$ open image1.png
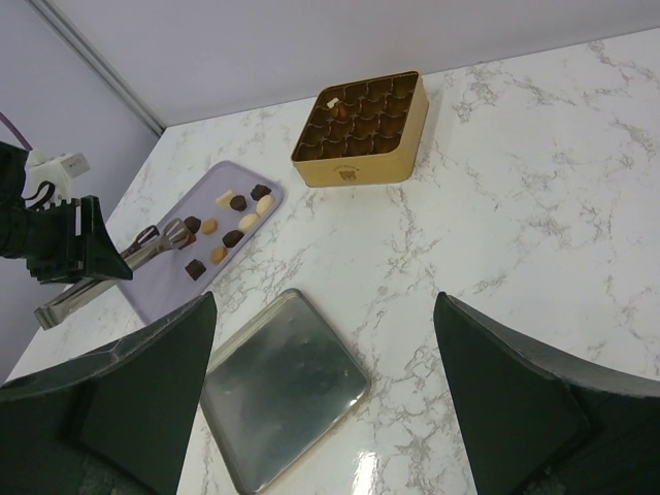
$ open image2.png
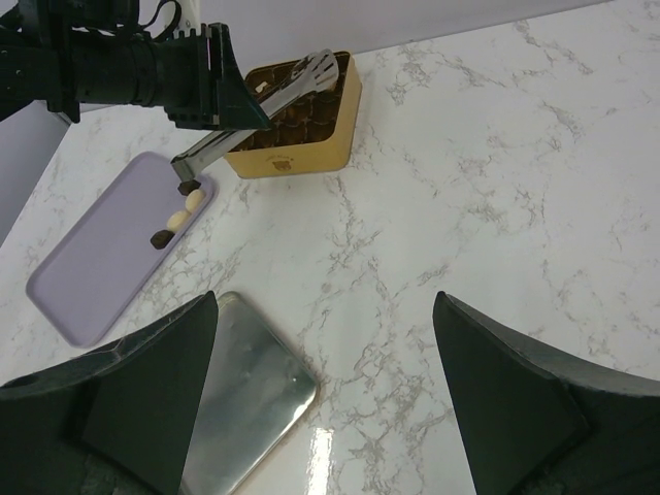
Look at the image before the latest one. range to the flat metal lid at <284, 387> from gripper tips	14.2 inches.
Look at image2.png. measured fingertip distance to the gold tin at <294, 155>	16.6 inches.
